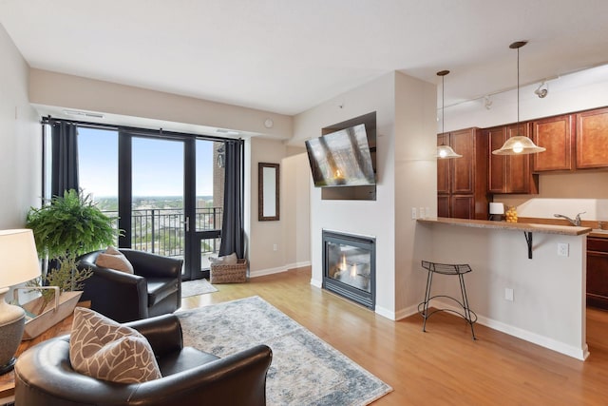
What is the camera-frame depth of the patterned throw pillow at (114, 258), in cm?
295.5
